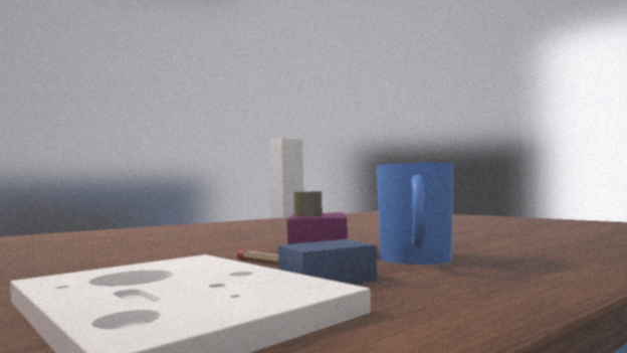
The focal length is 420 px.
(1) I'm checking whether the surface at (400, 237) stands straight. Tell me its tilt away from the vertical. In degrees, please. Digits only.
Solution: 1
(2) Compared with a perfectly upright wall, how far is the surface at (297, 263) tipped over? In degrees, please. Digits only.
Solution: 0
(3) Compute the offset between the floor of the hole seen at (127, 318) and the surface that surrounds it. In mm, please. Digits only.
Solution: 6
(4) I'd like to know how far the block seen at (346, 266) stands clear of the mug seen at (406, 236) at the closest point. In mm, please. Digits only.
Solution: 46
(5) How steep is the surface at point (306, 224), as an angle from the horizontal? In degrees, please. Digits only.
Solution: 90
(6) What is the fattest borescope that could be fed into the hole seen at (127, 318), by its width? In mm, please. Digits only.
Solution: 29
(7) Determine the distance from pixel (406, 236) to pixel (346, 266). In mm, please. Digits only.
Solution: 101
